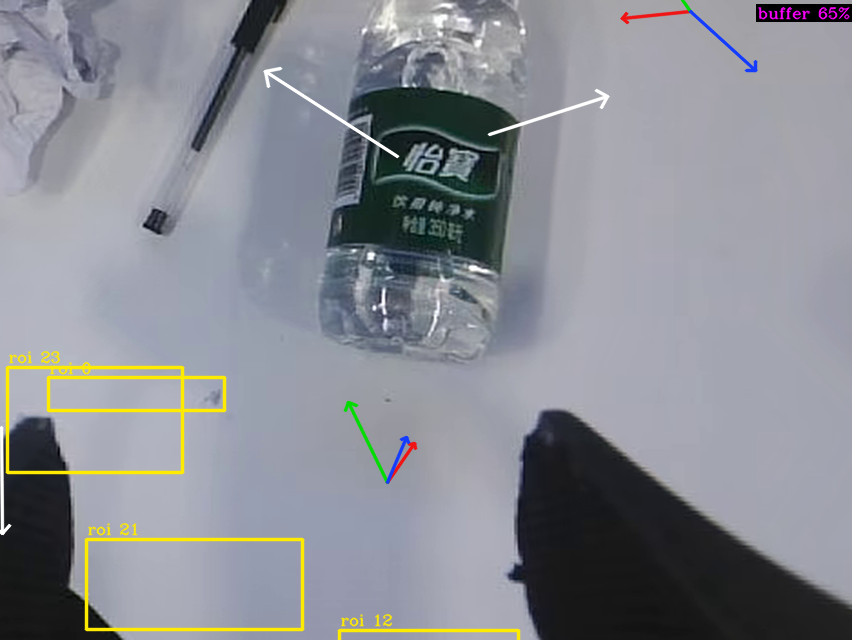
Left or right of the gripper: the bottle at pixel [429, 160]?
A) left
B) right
B)
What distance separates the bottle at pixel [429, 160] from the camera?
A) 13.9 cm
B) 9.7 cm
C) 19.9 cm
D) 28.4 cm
D)
